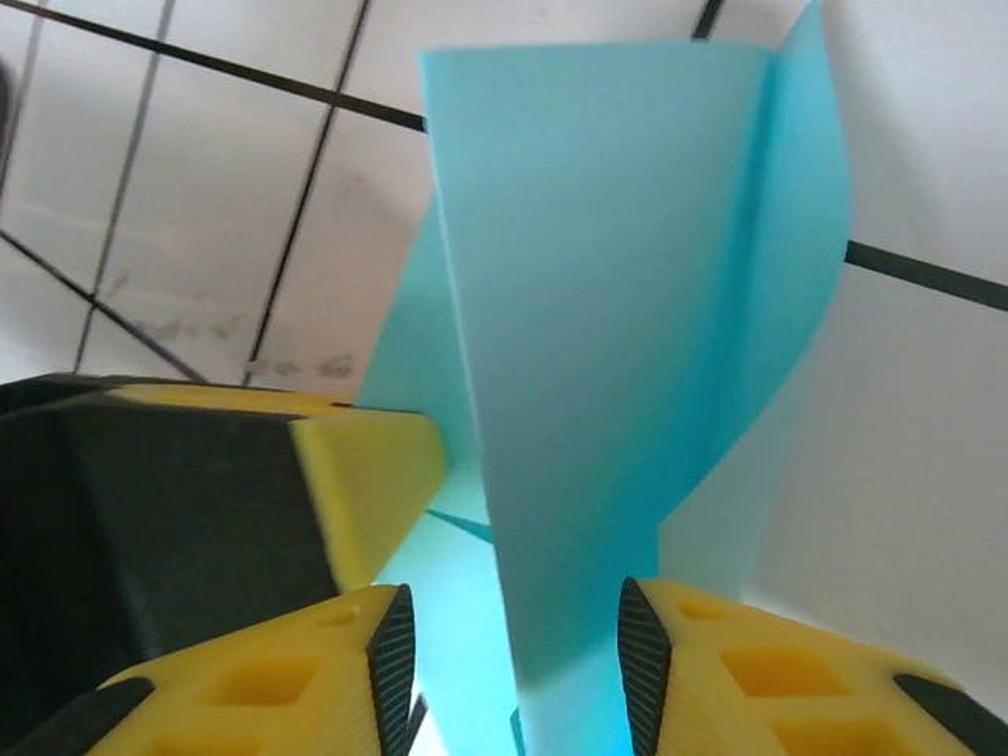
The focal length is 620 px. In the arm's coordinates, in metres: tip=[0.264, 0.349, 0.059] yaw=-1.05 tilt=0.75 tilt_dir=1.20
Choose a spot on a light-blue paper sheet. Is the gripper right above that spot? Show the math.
Light-blue paper sheet: pixel (621, 274)
Going straight down, the gripper lands at: (543, 601)
Offset right in the image ≈ 0.013 m
Offset up in the image ≈ 0.053 m
Image right, in the arm's axes = (cos(yaw), sin(yaw)) = (cos(-1.05), sin(-1.05)) = (0.498, -0.867)
Image up, in the arm's axes = (-sin(yaw), cos(yaw)) = (0.867, 0.498)
Move = offset right * image right + offset up * image up = 0.013 * (0.498, -0.867) + 0.053 * (0.867, 0.498) = (0.052, 0.015) m
New position = tip + move = (0.264, 0.349) + (0.052, 0.015) = (0.316, 0.364) m
Length of the move = sqrt(0.052^2 + 0.015^2) = 0.054 m
Lined up (within 0.02 m)? 0.054 >= 0.02, so no
